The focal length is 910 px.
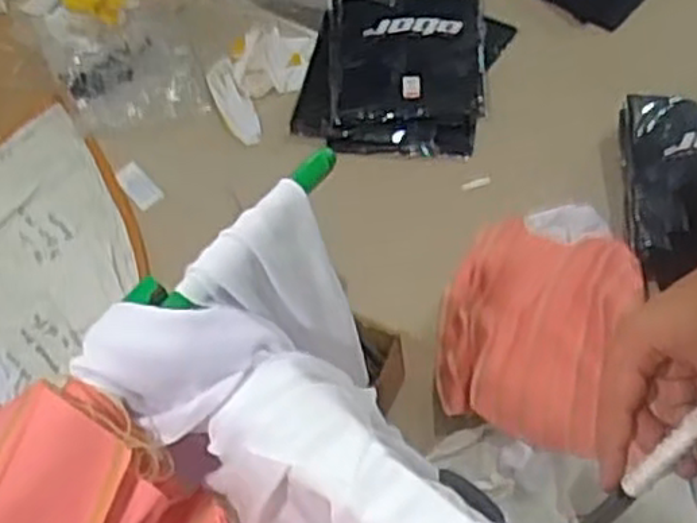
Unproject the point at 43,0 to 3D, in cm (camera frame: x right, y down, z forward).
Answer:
(-65.9, -56.4, 195.4)

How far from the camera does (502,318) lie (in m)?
1.487

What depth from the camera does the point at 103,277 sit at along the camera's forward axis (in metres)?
1.660

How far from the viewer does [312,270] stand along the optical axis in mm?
711

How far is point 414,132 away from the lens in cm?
172.0

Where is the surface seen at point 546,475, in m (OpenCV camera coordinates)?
(0.296, 0.319, 1.378)

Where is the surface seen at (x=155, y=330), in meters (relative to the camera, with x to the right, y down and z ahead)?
(-0.126, 0.045, 0.594)

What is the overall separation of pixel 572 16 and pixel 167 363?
1.520 m

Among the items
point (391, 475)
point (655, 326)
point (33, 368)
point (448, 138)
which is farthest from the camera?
point (448, 138)

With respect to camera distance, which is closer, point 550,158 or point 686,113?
point 686,113

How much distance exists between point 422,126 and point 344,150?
15.7 centimetres

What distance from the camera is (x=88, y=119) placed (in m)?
1.776

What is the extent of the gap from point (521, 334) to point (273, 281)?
2.907 feet

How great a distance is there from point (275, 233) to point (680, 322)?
295mm

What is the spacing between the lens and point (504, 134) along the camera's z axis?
177.6 cm

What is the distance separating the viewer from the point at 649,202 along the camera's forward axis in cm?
152.9

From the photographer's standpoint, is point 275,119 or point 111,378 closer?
point 111,378

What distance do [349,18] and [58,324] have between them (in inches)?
32.64

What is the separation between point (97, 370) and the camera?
0.597m

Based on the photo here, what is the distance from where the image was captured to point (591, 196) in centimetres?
180.2

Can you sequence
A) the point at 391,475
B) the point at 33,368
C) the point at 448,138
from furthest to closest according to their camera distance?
the point at 448,138, the point at 33,368, the point at 391,475

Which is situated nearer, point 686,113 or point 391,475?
point 391,475

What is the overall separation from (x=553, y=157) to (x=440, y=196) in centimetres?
25.4
